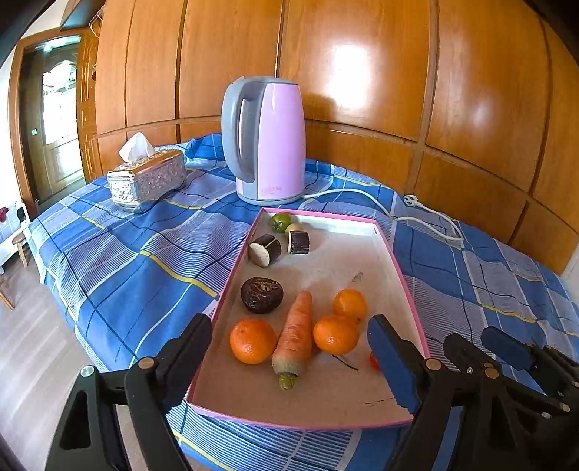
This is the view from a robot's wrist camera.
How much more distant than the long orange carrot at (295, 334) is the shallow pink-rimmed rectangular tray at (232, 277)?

Approx. 57 millimeters.

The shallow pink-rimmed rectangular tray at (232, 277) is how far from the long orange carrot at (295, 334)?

Approx. 93 millimeters.

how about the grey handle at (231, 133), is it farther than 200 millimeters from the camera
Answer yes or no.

Yes.

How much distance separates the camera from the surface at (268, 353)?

Approx. 160 millimeters.

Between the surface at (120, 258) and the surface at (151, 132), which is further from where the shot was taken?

The surface at (151, 132).

